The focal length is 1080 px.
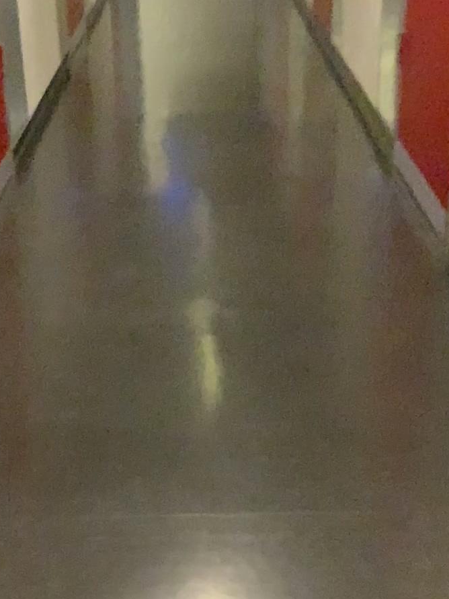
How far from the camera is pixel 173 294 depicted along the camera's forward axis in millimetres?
3074

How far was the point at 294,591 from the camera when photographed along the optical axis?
184cm

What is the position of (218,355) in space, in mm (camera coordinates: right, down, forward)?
(-14, 140, 2705)

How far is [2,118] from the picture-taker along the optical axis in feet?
13.4

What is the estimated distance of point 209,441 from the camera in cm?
232

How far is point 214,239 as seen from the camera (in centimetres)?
350

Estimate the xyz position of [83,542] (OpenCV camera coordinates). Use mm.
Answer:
(-264, 452, 1986)

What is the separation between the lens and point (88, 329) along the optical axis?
9.36 ft

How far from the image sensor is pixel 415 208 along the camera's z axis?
144 inches

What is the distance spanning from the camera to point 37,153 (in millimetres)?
4441

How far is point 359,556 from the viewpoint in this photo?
1.93 m

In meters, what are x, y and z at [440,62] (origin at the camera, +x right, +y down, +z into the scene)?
(0.66, -0.72, 3.39)
